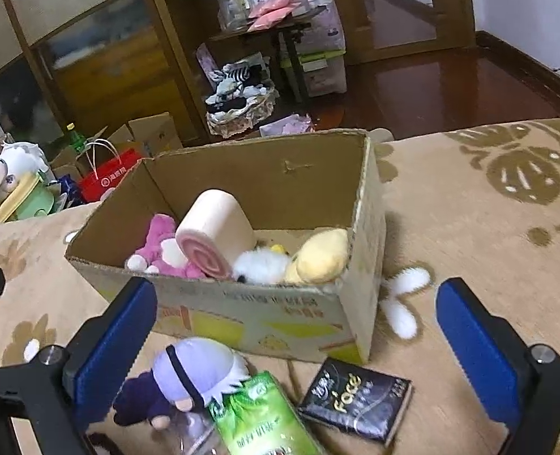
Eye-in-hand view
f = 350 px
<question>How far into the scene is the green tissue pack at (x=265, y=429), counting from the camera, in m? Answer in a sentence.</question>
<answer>From the lens, the green tissue pack at (x=265, y=429) is about 0.196 m away.</answer>
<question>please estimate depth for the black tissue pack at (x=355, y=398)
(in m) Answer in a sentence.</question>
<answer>Looking through the camera, the black tissue pack at (x=355, y=398) is about 0.203 m away.</answer>
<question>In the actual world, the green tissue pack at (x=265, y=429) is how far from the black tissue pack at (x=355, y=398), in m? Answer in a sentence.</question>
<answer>A straight line from the green tissue pack at (x=265, y=429) to the black tissue pack at (x=355, y=398) would be 0.061 m long.</answer>
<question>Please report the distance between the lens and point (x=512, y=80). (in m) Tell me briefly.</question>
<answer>From the lens, point (x=512, y=80) is about 1.304 m away.</answer>
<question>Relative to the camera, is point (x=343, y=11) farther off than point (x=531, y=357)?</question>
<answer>yes</answer>
